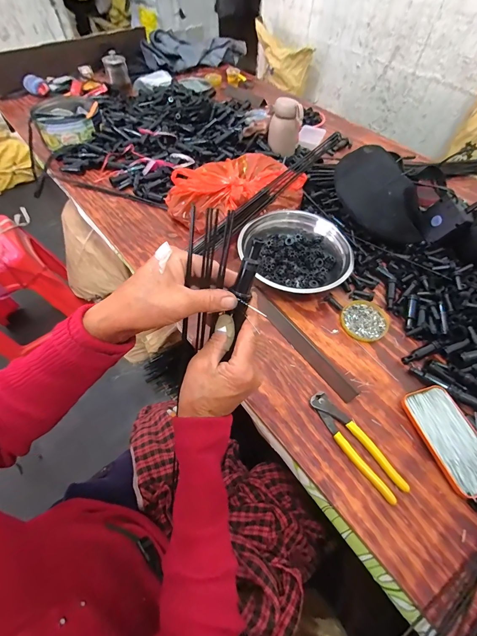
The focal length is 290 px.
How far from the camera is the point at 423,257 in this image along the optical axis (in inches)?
23.71

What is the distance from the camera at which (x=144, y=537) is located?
416mm

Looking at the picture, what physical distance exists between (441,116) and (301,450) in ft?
6.147

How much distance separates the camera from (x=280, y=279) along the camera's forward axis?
596mm

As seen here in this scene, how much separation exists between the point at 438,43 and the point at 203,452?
1986 millimetres

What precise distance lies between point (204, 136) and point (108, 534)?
0.982 metres

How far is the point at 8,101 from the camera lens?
3.451 ft

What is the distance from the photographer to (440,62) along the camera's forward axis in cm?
137.5

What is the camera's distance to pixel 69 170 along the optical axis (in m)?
0.809

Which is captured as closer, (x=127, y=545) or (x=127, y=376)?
(x=127, y=545)

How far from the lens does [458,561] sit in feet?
1.191

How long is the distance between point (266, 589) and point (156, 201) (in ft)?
2.550

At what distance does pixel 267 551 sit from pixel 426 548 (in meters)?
0.228

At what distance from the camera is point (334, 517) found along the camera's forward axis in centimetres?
40.8

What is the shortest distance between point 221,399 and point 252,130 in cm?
81.1

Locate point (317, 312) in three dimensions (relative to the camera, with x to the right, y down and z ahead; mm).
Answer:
(153, -11, 568)

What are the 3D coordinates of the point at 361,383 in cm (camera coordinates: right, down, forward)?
(20.5, 10.8, 48.8)

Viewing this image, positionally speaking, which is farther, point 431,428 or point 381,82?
point 381,82

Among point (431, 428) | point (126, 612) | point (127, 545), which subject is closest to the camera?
point (126, 612)

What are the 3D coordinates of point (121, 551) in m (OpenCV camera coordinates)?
(-0.146, 0.291, 0.366)

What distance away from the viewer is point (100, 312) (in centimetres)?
27.2

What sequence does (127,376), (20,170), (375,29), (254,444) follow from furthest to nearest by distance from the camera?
(20,170)
(375,29)
(127,376)
(254,444)

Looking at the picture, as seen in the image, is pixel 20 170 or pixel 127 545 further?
pixel 20 170
